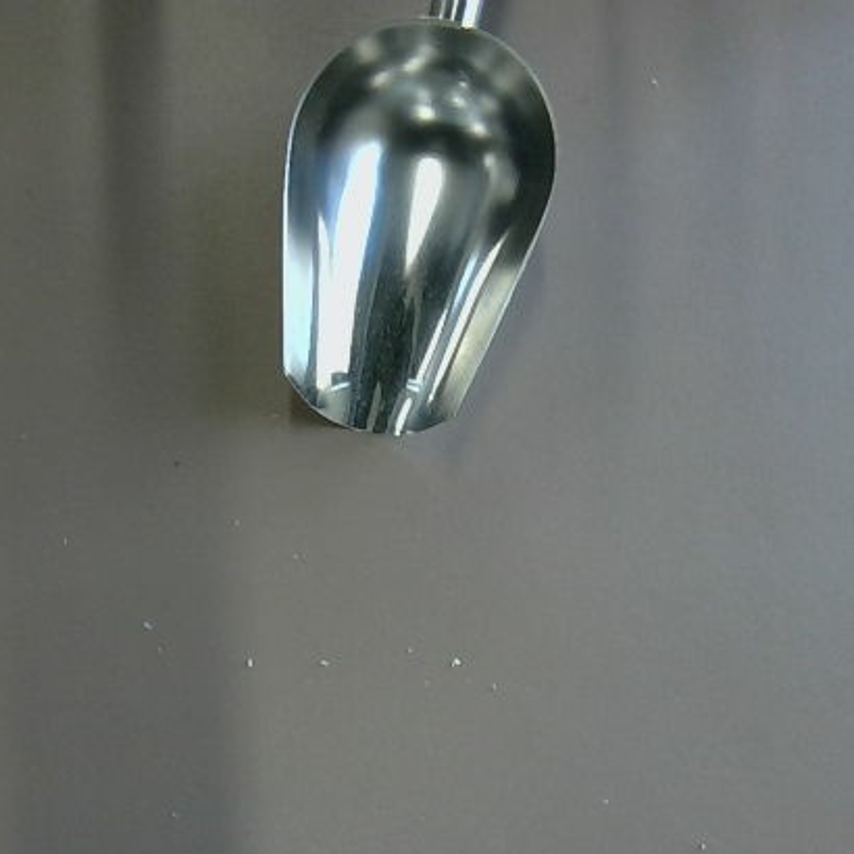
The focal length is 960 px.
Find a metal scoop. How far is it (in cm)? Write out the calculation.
Position in the image: (421, 136)
Endpoints: (287, 209), (541, 223)
Size in pixels = sqrt((541 - 287)^2 + (223 - 209)^2) = 254 px
Actual size: about 9.2 cm
Distance = focal length * actual size / size in pixels = 960 * 9.2 / 254 = 34.8 cm
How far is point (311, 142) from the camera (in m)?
0.348
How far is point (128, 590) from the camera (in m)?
0.377
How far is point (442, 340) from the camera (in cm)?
36.2
